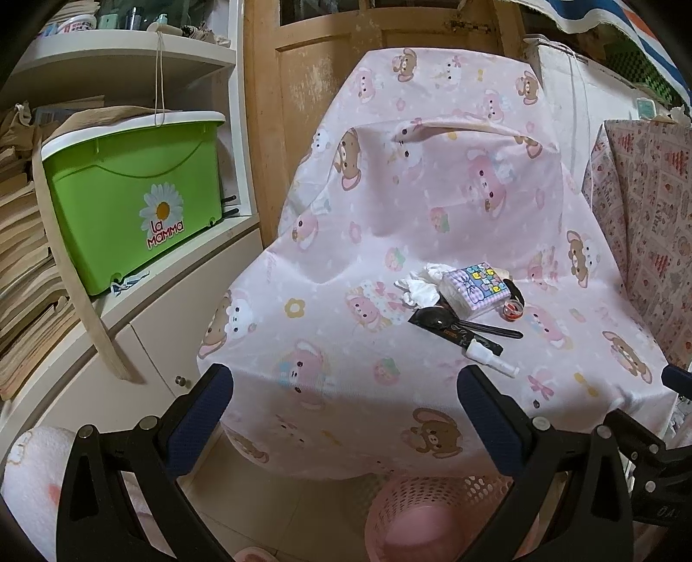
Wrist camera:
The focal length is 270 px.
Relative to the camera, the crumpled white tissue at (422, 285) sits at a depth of 297 millimetres.
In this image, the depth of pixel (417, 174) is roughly 303 millimetres.
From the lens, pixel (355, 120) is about 428 millimetres away.
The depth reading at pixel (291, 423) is 236 millimetres.
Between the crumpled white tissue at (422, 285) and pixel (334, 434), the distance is 187 millimetres.
